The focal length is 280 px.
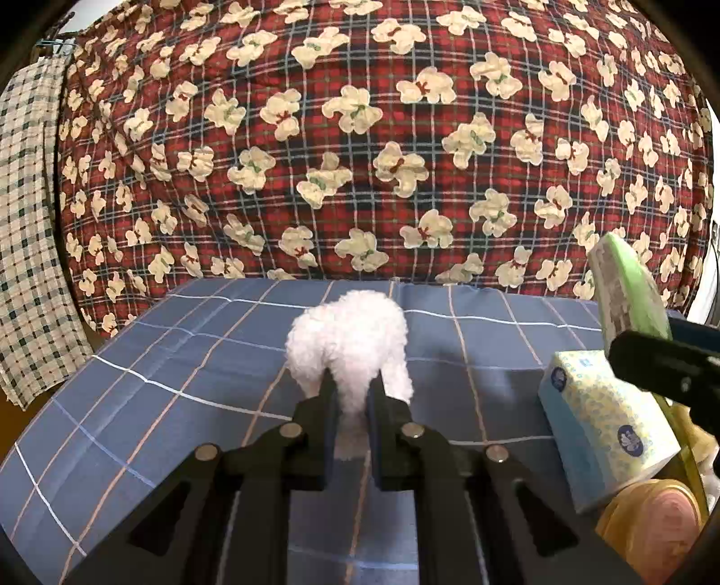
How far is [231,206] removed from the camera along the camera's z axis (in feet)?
1.225

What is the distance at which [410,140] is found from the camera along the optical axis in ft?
0.976

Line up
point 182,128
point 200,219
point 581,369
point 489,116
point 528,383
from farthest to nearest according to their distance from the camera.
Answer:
point 200,219, point 182,128, point 489,116, point 528,383, point 581,369

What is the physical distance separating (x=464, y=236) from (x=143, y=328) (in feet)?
1.557

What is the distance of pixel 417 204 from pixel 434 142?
0.090m

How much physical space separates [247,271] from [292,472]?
445 millimetres

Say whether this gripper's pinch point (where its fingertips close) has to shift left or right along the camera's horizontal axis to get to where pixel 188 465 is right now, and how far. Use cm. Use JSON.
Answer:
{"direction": "left", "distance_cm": 4.5}

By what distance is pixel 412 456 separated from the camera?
0.070 metres

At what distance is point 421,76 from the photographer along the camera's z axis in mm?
250

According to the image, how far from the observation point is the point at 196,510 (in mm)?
43

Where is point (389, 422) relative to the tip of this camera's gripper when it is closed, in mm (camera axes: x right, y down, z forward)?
(12, 2, -48)

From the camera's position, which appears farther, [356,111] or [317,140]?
[317,140]

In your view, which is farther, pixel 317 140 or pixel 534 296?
pixel 534 296

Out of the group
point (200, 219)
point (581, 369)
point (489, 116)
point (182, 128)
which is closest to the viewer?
point (581, 369)

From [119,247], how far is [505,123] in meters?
0.765

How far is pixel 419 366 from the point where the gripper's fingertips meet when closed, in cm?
13.7

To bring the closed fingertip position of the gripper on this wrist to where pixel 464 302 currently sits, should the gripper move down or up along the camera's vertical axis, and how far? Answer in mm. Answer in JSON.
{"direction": "up", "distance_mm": 43}

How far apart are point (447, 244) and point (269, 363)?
0.938ft

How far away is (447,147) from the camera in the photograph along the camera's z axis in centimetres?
29.6

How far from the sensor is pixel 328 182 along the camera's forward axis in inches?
13.49

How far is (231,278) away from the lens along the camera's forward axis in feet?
1.481

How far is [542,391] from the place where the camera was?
190 millimetres

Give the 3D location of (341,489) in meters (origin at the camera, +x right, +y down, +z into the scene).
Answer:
(-0.007, 0.113, 0.145)

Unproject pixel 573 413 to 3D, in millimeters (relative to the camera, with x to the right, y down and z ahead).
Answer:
(156, 74, 136)

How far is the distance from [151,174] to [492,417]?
0.603 metres

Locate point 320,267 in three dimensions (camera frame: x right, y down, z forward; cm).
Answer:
(-4.9, -6.3, 42.3)

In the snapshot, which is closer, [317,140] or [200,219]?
[317,140]
